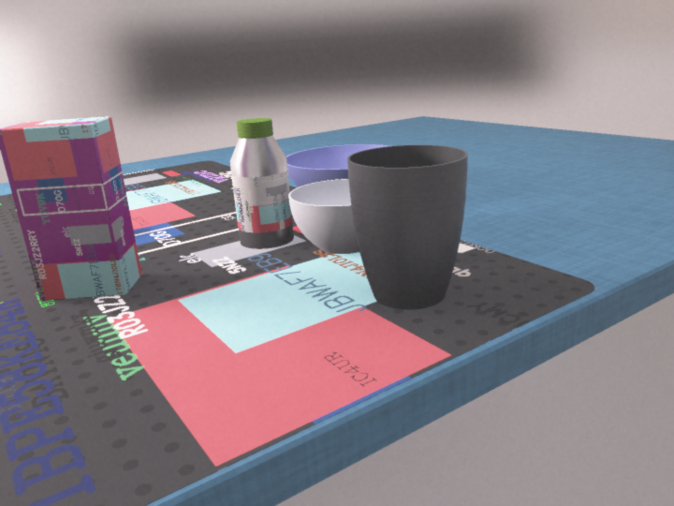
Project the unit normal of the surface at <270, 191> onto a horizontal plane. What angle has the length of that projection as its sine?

around 90 degrees

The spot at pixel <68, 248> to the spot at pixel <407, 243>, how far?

around 24 cm

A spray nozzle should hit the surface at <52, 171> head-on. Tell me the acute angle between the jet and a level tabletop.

around 0 degrees

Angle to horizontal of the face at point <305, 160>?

around 67 degrees

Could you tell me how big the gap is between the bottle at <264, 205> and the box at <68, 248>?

around 9 cm

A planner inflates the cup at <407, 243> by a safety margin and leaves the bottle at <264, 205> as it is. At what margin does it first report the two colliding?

around 11 cm

